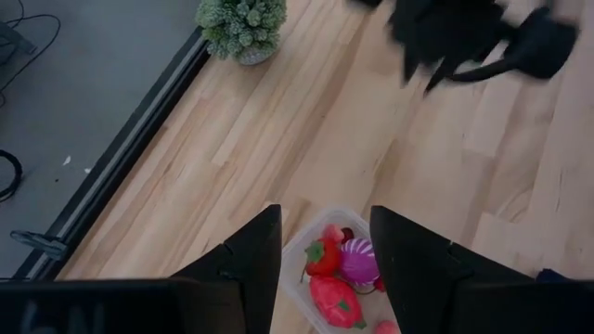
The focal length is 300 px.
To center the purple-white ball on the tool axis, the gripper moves 5.9 centimetres right and 17.2 centimetres down.
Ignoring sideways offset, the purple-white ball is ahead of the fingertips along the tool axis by 18.7 centimetres.
